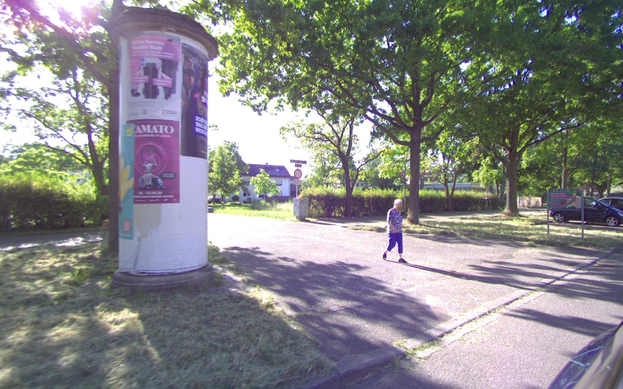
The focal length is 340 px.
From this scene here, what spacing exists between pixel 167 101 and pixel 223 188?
37.1 meters

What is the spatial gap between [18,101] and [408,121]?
15.0m

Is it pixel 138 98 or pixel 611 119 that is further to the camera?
pixel 611 119

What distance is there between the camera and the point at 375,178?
5648 centimetres

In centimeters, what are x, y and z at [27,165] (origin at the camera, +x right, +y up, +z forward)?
(-3517, 345, 4164)

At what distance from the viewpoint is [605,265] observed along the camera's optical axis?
7.87 metres

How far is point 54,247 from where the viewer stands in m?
8.37

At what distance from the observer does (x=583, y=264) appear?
25.7ft

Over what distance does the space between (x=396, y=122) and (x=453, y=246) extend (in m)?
7.16

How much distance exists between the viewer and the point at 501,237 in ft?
38.9

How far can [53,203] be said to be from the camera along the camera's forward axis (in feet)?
41.4

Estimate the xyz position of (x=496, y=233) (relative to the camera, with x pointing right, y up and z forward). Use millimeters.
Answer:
(6759, -1361, 12374)

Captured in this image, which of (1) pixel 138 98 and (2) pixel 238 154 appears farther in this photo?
(2) pixel 238 154

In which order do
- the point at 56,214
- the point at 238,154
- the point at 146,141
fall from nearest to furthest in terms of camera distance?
the point at 146,141 → the point at 56,214 → the point at 238,154

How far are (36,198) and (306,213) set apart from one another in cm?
1226

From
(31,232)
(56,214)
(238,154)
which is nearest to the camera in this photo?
(31,232)

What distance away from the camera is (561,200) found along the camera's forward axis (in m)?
12.0

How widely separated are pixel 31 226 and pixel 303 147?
14.9 m

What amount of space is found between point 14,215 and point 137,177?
10.9 meters

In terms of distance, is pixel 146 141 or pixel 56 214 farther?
pixel 56 214

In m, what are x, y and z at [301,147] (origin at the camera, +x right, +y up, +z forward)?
(-0.69, 3.07, 22.77)

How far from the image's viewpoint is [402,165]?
2579cm

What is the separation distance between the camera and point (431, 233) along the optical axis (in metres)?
13.2
